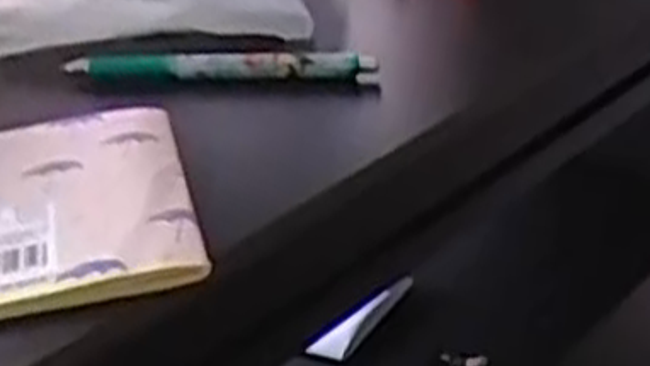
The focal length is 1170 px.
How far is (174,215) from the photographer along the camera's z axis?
438mm

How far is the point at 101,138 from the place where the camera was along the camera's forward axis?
499mm

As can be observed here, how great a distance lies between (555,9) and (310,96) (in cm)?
20.6

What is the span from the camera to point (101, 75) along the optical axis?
583 mm

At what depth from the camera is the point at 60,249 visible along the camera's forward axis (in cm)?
42.2

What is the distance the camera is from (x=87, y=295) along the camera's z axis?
0.401 meters

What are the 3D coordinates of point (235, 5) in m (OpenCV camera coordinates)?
(-0.044, -0.089, 0.609)

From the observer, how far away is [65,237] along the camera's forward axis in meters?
0.430

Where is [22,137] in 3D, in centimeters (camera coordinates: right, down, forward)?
(-12.2, -1.8, 50.6)

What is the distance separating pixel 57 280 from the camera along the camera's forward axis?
407mm

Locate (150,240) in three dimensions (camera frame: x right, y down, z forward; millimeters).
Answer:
(-60, 21, 421)

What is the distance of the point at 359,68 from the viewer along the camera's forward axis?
55.9 cm

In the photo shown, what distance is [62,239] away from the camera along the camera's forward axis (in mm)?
429
